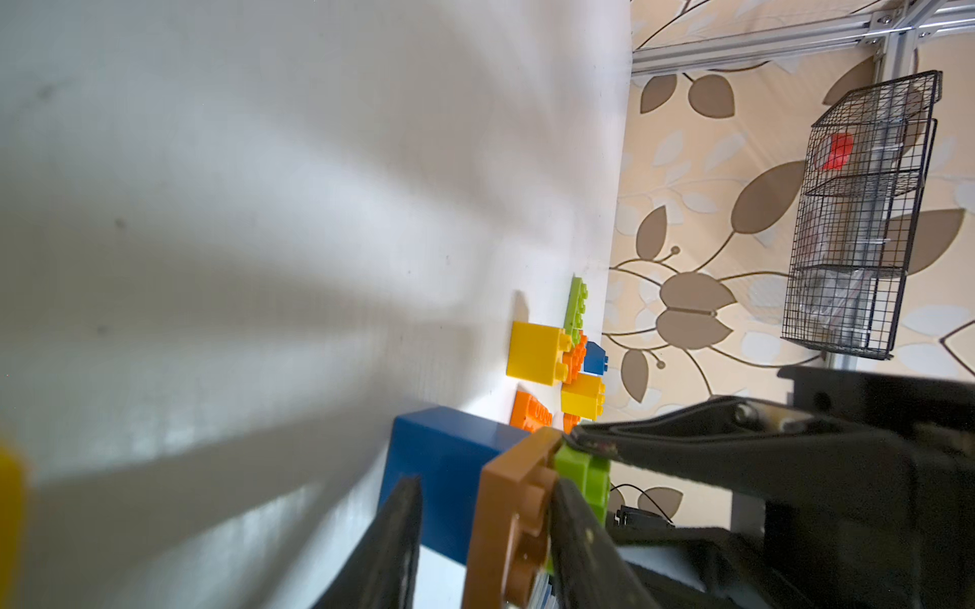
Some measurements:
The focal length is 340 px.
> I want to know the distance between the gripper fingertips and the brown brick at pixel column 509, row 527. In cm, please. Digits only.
2.8
